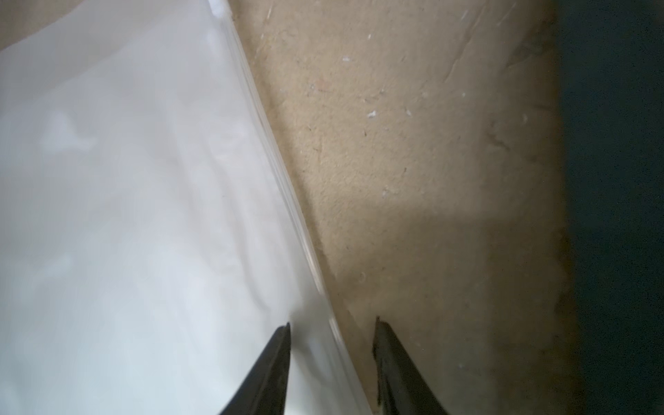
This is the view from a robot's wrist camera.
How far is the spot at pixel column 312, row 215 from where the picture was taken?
103 mm.
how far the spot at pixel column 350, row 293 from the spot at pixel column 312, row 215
35 mm.
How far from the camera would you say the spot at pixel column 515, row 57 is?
100 mm.
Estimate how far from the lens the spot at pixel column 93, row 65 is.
111 mm.
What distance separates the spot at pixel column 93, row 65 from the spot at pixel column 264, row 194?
102 mm.
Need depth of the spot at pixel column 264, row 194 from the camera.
103 mm.
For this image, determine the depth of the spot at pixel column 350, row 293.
101 mm.
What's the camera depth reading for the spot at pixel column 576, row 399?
92 mm.
